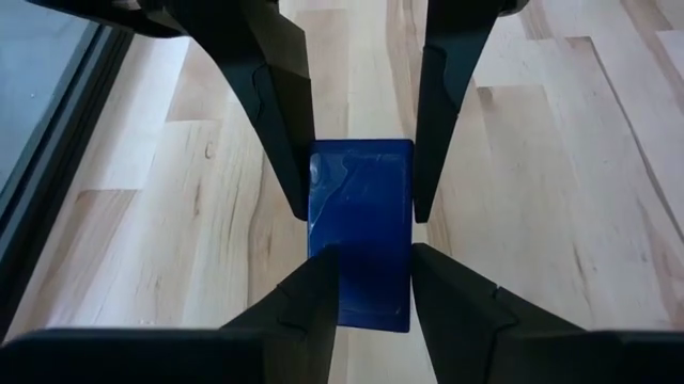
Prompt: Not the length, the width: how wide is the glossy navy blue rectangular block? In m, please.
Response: 0.032 meters

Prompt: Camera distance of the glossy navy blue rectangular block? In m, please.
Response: 0.107 meters

